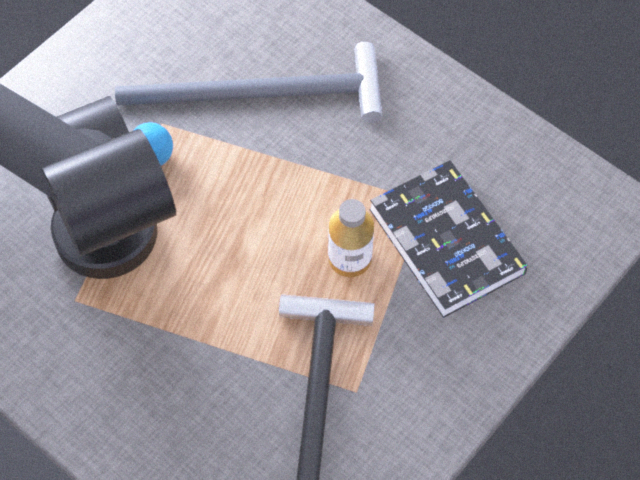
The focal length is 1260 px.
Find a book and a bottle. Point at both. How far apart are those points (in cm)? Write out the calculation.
Book: at (447, 238), depth ≈ 151.4 cm
Bottle: at (350, 239), depth ≈ 144.1 cm
Offset in the image plane ≈ 11.8 cm
Depth offset = 151.4 − 144.1 = 7.3 cm
Total distance = √(offset in the image plane² + depth offset²) = √(11.8² + 7.3²) = 13.9 cm
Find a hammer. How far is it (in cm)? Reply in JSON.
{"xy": [320, 366], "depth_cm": 143.2}
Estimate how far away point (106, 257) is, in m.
1.488
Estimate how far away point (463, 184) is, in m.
1.551
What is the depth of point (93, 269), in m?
1.488
